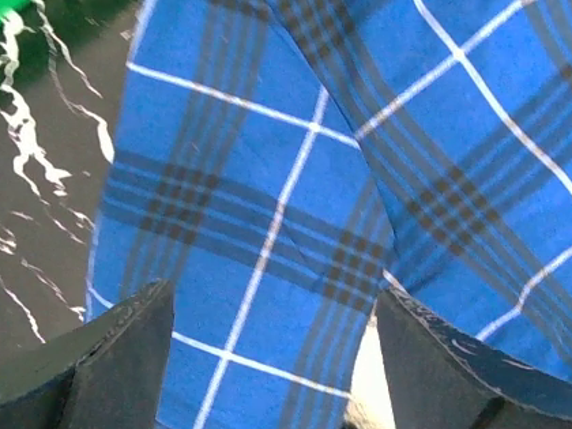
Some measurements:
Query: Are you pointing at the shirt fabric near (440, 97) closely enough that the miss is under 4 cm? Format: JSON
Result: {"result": false}
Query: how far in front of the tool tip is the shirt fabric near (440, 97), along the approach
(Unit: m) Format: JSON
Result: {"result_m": 0.152}
